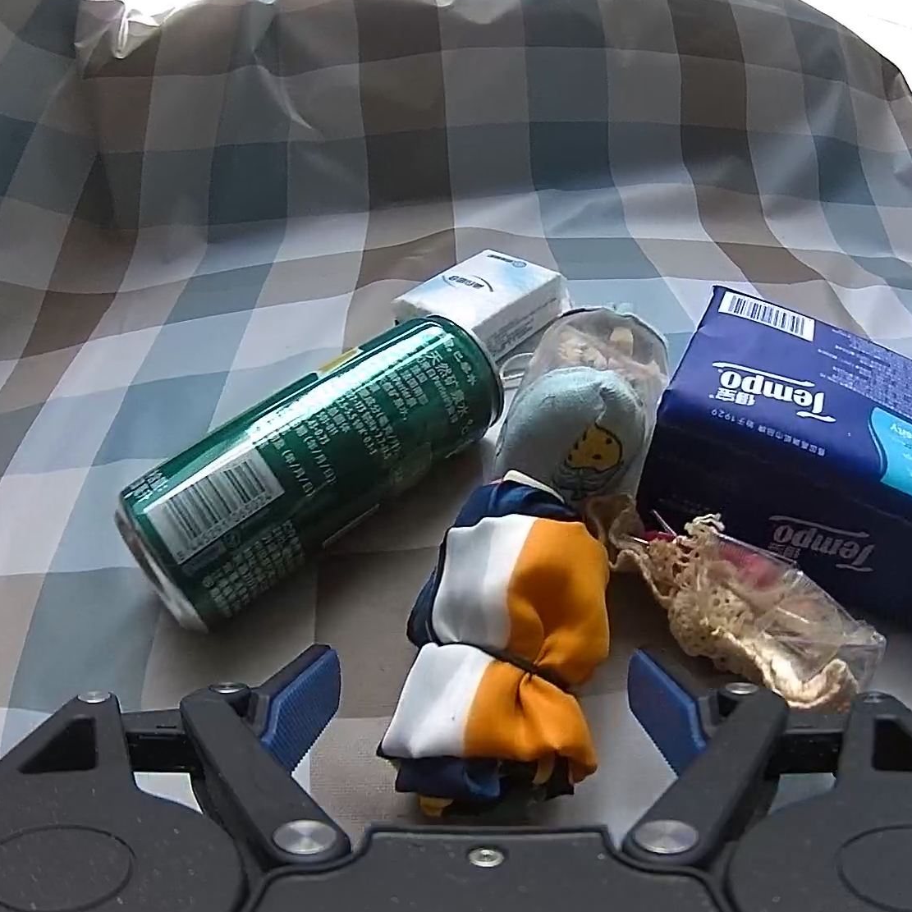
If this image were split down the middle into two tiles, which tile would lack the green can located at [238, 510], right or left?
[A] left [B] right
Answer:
[B] right
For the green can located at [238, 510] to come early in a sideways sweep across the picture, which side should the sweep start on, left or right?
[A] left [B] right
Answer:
[A] left
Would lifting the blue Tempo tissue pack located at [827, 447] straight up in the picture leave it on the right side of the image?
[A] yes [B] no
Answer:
[A] yes
